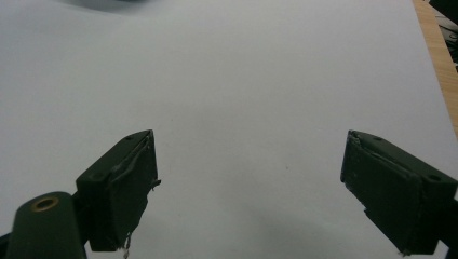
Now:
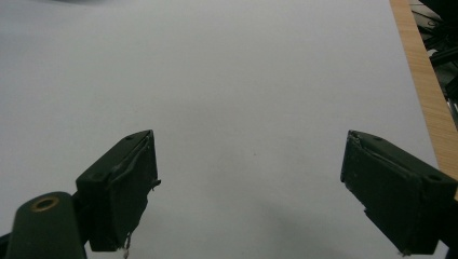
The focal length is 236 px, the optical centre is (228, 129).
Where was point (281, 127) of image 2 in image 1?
[312, 142]
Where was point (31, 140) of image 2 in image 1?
[76, 143]
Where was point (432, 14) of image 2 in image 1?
[454, 27]
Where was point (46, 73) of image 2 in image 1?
[87, 79]
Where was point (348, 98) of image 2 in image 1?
[378, 115]
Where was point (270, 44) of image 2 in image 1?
[299, 58]
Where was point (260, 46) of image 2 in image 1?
[290, 60]
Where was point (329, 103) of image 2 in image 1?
[359, 119]
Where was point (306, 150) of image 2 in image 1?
[337, 166]
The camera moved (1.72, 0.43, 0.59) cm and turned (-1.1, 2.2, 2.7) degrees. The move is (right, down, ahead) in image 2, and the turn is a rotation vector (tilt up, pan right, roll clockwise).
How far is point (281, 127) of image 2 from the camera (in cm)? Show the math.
In image 1: (312, 142)
Lens distortion: small
Without the rotation = (312, 142) rotated by (1.1, -2.2, -2.7) degrees = (302, 134)
Parallax in x = 302 − 281 = 21 px
Pixels from centre = 302 − 228 = 74 px
Depth = (focal length × move right − pixels from centre × move ahead) / parallax = (236 × 1.72 − 74 × 0.59) / 21 = (405.92 − 43.66) / 21 = 362.26 / 21 = 17.3 cm
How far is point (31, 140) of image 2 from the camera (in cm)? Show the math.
In image 1: (76, 143)
Lens distortion: small
Without the rotation = (76, 143) rotated by (1.1, -2.2, -2.7) degrees = (64, 146)
Parallax in x = 64 − 31 = 33 px
Pixels from centre = 64 − 228 = -164 px
Depth = (focal length × move right − pixels from centre × move ahead) / parallax = (236 × 1.72 − (-164) × 0.59) / 33 = (405.92 − (-96.76)) / 33 = 502.68 / 33 = 15.2 cm
